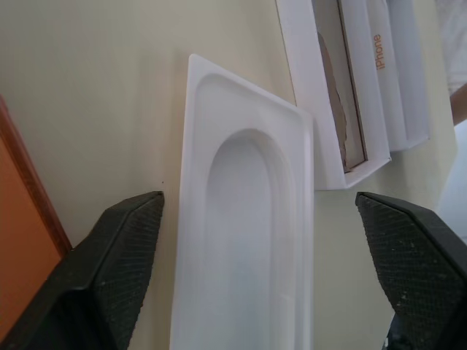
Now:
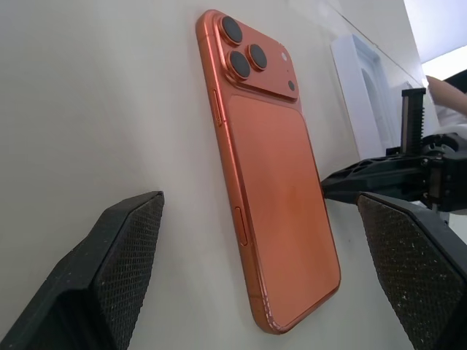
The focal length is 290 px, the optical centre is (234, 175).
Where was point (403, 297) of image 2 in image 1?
on the gripper
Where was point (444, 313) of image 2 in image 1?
on the gripper
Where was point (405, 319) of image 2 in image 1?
on the gripper
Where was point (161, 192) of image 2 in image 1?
on the gripper
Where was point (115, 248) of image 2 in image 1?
on the gripper
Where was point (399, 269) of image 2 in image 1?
on the gripper
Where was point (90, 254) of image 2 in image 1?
on the gripper
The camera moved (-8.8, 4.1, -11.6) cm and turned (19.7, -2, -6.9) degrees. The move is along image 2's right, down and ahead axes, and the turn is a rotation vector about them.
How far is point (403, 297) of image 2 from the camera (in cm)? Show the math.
Match in image 1: it moves with the camera, so can't triangulate
Estimated depth ≈ 7.2 cm
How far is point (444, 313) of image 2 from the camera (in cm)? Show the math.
Match in image 1: it moves with the camera, so can't triangulate
Estimated depth ≈ 5.9 cm
